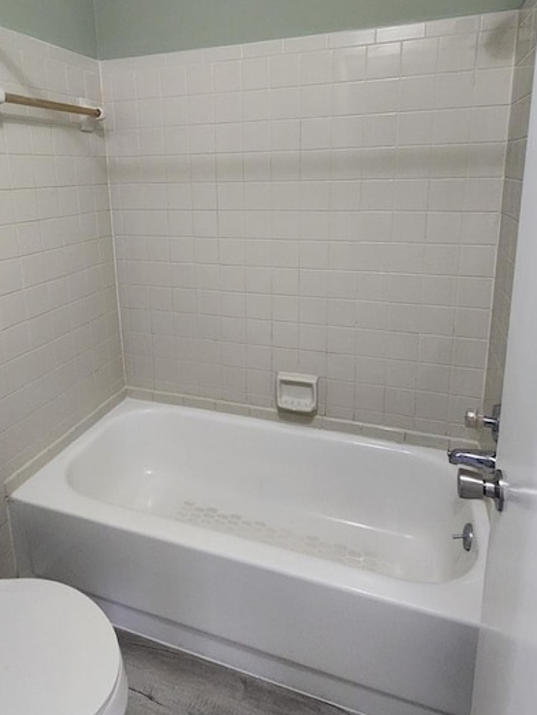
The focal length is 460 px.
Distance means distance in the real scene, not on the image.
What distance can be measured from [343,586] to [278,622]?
0.78 ft

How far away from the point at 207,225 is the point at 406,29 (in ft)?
3.21

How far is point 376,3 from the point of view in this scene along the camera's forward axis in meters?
1.38

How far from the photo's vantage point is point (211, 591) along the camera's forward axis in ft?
4.75

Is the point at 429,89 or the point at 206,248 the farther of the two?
the point at 206,248

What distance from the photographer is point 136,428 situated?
2.08m

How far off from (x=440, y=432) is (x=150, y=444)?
1191 millimetres

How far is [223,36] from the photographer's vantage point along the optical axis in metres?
1.52

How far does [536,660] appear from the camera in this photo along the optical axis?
1.92 feet

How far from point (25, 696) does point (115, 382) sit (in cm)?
122

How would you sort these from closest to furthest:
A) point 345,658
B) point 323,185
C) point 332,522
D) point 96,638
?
point 96,638 < point 345,658 < point 323,185 < point 332,522

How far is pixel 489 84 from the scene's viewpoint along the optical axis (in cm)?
140

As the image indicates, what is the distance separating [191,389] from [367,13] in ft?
5.32

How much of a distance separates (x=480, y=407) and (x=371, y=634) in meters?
0.84

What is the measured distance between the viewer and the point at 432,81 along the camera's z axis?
1.43 metres

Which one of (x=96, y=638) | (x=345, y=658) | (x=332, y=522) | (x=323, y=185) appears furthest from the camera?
(x=332, y=522)

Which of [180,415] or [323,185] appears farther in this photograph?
[180,415]

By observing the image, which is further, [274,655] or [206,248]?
[206,248]

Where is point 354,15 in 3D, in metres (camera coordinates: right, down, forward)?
(0.29, -1.17, 1.41)

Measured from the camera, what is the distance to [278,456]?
2.00m

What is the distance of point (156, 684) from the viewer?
1529 mm

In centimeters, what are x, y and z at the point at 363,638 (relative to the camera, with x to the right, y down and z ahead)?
(23, 68, 135)

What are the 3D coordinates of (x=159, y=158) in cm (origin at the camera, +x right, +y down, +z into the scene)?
(-45, -82, 173)
